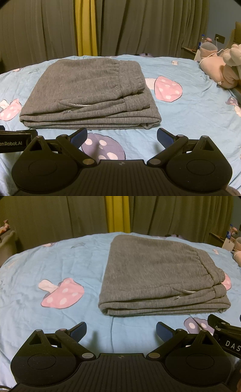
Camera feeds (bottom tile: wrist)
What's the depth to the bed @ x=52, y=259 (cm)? 34.3
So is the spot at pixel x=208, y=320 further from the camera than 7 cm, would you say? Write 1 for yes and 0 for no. 1
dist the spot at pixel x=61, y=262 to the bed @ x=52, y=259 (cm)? 6.4
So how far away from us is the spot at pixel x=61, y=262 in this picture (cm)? 32.3
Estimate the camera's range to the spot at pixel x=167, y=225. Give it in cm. 94.6
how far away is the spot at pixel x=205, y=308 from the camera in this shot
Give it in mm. 188
